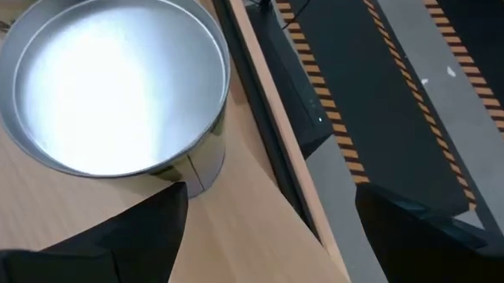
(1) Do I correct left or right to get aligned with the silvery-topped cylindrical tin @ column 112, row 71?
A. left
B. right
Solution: A. left
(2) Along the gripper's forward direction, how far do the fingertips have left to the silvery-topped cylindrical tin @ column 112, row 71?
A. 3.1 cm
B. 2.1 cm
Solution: A. 3.1 cm
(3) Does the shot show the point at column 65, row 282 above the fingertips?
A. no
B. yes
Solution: A. no
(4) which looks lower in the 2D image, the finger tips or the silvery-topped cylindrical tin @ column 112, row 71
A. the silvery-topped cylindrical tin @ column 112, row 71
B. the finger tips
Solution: B. the finger tips
